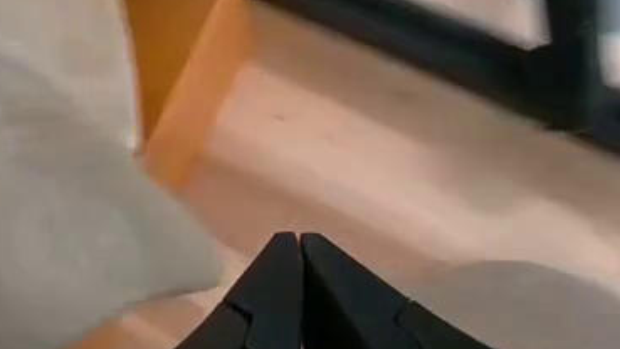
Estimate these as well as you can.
the spot at pixel 474,61 range from camera (cm) = 20.2
measured depth of the spot at pixel 202,96 (cm) = 20.7
measured distance the spot at pixel 363,193 to the spot at pixel 202,96 (cm) = 7.3
